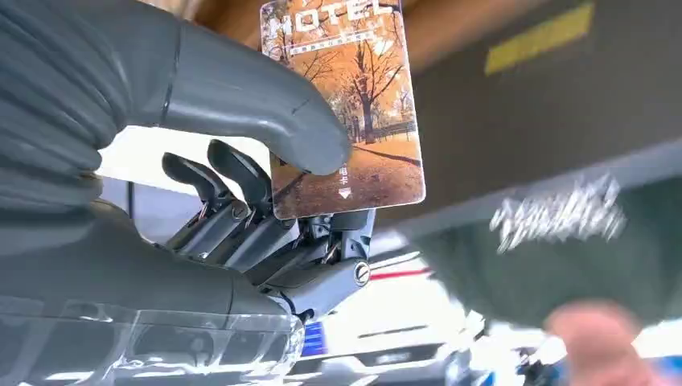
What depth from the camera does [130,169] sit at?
0.516 metres
